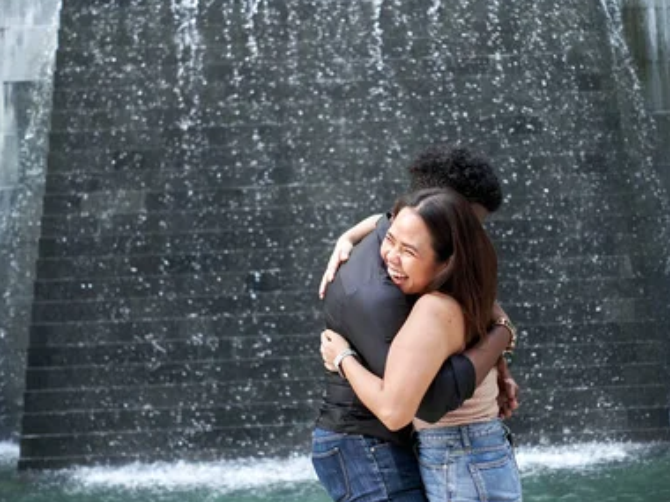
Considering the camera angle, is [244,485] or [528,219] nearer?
[244,485]

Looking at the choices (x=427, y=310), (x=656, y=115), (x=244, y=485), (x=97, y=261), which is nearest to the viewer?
(x=427, y=310)

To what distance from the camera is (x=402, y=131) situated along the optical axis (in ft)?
24.1

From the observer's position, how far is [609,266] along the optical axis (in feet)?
22.4

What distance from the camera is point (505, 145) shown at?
7264mm

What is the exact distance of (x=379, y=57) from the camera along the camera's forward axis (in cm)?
771

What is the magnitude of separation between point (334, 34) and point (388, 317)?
604 cm

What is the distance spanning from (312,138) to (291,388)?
1853 millimetres

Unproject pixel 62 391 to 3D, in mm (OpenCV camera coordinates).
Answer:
(-1704, 885, 6565)

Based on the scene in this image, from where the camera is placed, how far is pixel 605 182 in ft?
23.4

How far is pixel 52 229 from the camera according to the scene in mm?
7091

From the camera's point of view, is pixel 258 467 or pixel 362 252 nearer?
pixel 362 252

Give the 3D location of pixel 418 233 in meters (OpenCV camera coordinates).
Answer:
(0.17, -0.03, 2.04)

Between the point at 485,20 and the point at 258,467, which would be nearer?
the point at 258,467

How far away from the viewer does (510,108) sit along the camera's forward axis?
24.3ft

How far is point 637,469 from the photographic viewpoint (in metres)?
5.70

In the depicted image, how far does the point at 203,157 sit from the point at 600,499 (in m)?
3.70

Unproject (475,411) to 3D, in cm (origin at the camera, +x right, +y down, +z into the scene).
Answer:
(29, 33, 210)

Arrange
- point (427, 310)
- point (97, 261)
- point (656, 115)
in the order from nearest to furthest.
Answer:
1. point (427, 310)
2. point (97, 261)
3. point (656, 115)

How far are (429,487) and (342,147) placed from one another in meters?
5.38

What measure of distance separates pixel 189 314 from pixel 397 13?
2.90 m

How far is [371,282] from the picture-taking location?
211cm

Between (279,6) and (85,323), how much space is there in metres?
2.91
